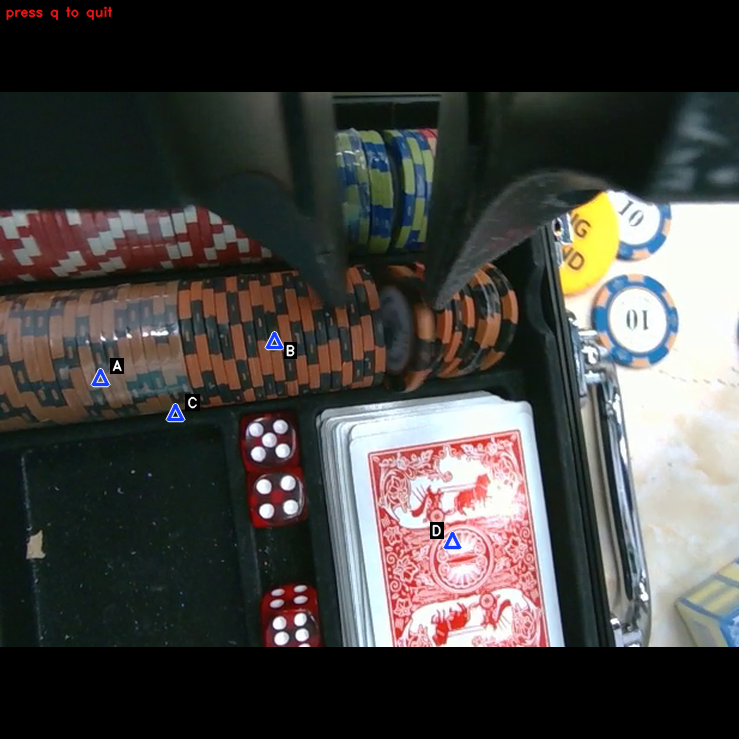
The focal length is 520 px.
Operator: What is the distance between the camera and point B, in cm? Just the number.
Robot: 14.7
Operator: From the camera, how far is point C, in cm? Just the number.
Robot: 16.1
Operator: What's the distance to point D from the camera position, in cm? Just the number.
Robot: 16.8
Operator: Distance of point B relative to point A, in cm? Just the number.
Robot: 4.8
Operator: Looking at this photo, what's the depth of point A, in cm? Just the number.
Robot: 14.1
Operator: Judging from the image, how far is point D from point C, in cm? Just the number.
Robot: 9.7
